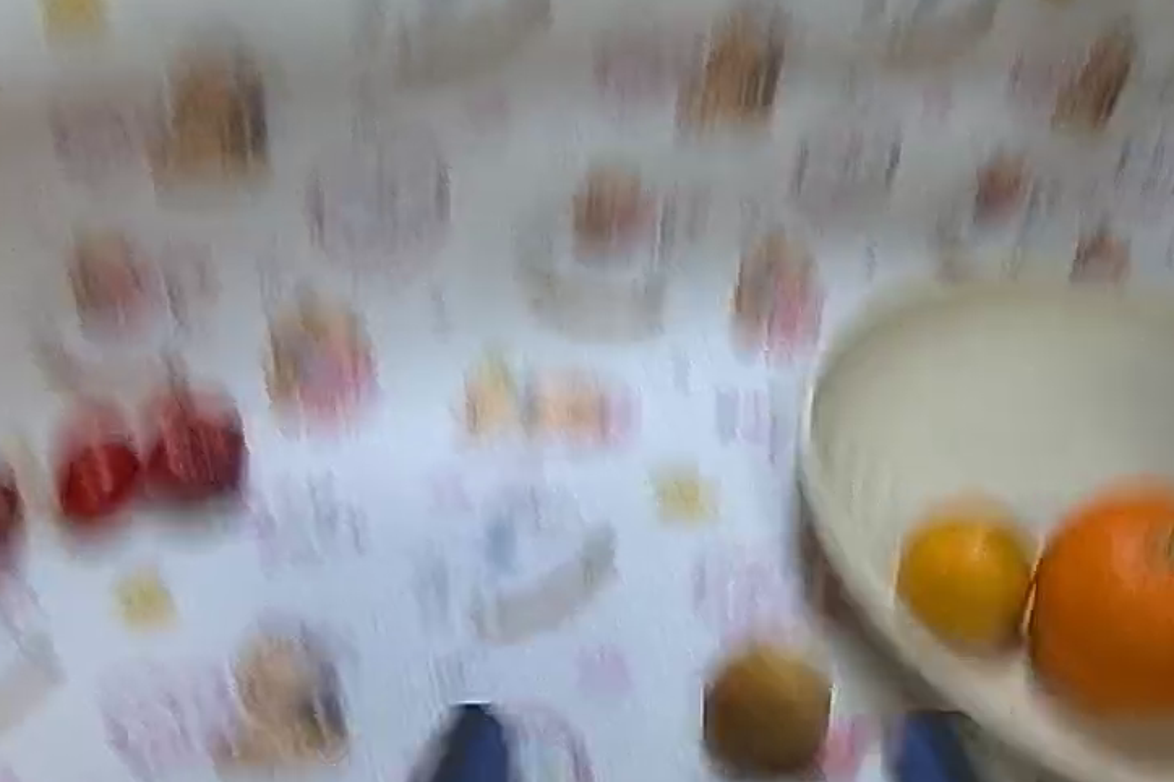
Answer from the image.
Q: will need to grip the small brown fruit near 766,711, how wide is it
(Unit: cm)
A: 2.4 cm
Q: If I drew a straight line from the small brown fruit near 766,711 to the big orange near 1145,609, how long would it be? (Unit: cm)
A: 7.8 cm
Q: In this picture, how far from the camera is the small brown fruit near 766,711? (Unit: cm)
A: 18.2 cm
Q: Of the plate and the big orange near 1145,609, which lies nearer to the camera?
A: the big orange
